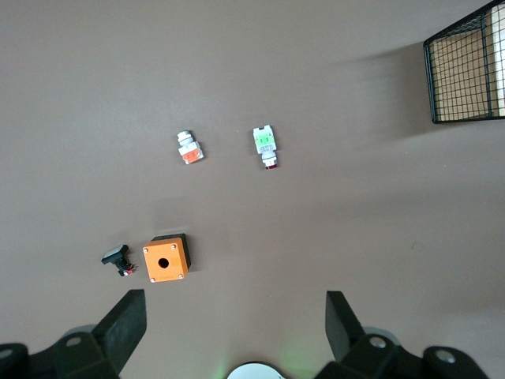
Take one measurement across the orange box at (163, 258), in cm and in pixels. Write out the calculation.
Real size: about 8.5 cm
Endpoints: (146, 262), (188, 254)
Size in the image = sqrt((188 - 146)^2 + (262 - 254)^2) = 43 px
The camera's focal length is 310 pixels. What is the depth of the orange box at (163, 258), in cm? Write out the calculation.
Depth = focal length * real size / size in the image = 310 * 8.5 / 43 = 61.3 cm
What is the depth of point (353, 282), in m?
0.676
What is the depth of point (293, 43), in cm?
58.5
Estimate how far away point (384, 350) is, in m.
0.100
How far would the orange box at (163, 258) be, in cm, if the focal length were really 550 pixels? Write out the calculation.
Depth = focal length * real size / size in the image = 550 * 8.5 / 43 = 108.7 cm
